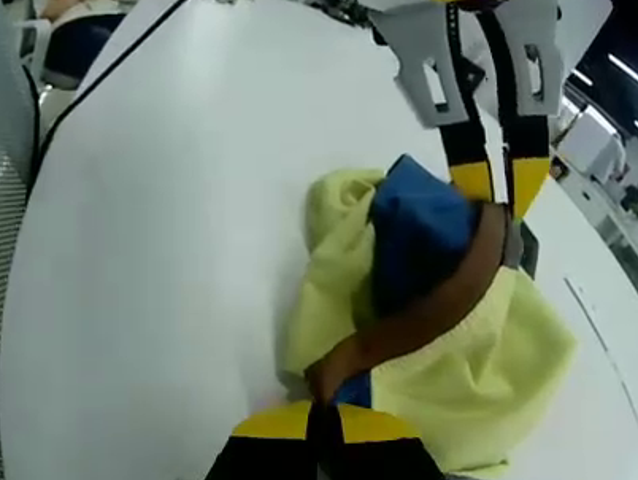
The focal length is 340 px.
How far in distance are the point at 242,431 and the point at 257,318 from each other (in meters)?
0.089

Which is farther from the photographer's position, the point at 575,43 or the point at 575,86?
the point at 575,86

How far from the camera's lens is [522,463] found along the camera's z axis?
0.157 metres

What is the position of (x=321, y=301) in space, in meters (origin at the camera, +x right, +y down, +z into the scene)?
(0.001, 0.032, 0.173)

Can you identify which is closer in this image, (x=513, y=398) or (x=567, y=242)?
(x=513, y=398)

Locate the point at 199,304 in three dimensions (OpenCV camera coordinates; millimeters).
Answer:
(-60, 32, 160)

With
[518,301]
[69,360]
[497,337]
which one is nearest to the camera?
[69,360]

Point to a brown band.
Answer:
[421,310]

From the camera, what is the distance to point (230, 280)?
178 millimetres

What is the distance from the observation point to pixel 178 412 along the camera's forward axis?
11.9 cm

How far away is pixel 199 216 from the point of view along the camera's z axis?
0.655ft

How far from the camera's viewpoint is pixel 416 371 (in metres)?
0.142

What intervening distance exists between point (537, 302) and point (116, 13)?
4.271 ft

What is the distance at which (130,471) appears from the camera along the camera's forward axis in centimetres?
9.3

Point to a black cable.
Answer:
[143,37]

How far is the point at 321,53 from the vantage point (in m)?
0.638

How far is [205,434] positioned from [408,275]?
125mm

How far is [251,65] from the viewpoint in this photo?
1.395 ft

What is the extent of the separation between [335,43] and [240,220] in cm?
78.0

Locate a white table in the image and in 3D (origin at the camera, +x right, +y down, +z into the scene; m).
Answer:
(161,223), at (-0.094, -0.011, 0.184)
